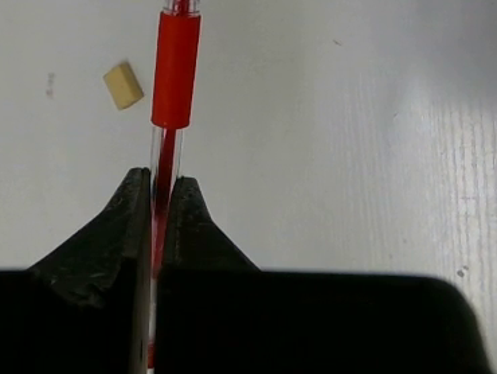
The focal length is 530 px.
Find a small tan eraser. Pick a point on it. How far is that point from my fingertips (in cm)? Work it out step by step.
Where the fingertips would meet: pixel (163, 185), depth ~ 14.9 cm
Small tan eraser: pixel (121, 81), depth ~ 43.3 cm
Forward = object depth - fingertip depth = 43.3 - 14.9 = 28.4 cm
Right of the fingertips ~ -4.6 cm
Down from the fingertips ~ -5.3 cm
Distance = sqrt(forward**2 + right**2 + down**2) = sqrt(28.4**2 + (-4.6)**2 + (-5.3)**2) = 29.3 cm
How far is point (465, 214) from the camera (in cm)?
31.3
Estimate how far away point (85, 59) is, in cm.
46.5
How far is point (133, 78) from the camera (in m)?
0.435
